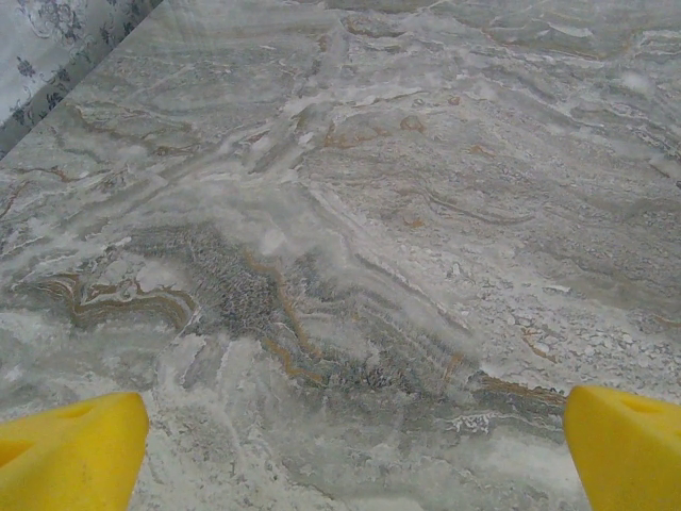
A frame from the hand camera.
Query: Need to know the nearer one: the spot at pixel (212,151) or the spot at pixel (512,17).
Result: The spot at pixel (212,151).
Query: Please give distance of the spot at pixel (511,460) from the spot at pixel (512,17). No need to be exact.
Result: Roughly 31 cm.
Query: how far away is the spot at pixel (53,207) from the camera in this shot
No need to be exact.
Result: Roughly 22 cm.
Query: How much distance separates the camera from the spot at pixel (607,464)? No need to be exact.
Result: Roughly 8 cm.
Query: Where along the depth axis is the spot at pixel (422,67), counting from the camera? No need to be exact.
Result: Roughly 27 cm.
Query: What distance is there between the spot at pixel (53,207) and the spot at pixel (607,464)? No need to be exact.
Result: Roughly 26 cm.
